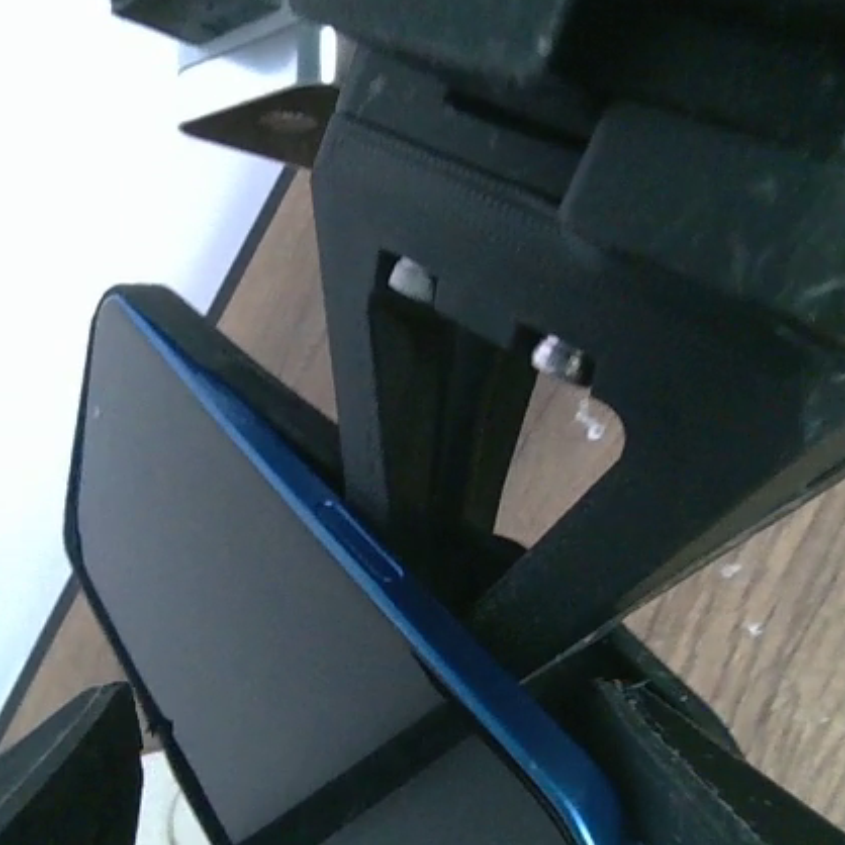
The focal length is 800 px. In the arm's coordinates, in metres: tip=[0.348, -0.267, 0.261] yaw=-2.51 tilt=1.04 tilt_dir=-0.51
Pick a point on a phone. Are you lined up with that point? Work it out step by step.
Phone: at (288, 641)
Where the gripper would land if it went straight down: (373, 734)
Error right in the image ~ -0.016 m
Error up in the image ~ 0.014 m
Image right, in the arm's axes = (cos(yaw), sin(yaw)) = (cos(-2.51), sin(-2.51)) = (-0.807, -0.590)
Image up, in the arm's axes = (-sin(yaw), cos(yaw)) = (0.590, -0.807)
Move = error right * image right + error up * image up = -0.016 * (-0.807, -0.590) + 0.014 * (0.590, -0.807) = (0.021, -0.002) m
Target = tip + move = (0.348, -0.267) + (0.021, -0.002) = (0.369, -0.269) m
Length of the move = sqrt(0.021**2 + (-0.002)**2) = 0.021 m
Lined up (within 0.02 m)? 0.021 >= 0.02, so no
